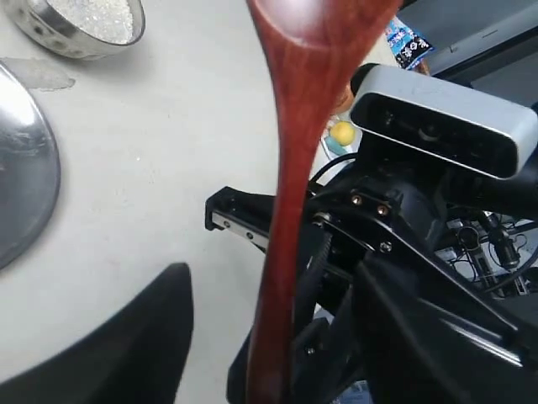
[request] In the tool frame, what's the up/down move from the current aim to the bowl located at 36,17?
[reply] A correction of 3.1 inches up.
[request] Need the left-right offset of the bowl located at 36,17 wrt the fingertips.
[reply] Something like 7.5 inches left.
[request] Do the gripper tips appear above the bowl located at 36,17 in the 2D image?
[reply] No.
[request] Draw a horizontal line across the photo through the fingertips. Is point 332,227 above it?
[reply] Yes.
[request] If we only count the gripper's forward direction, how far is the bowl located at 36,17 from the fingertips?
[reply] About 10.4 inches.
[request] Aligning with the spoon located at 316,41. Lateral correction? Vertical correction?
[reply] About 0.3 inches right and 2.7 inches up.
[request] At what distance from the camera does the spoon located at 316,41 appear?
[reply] It's roughly 3.4 inches from the lens.
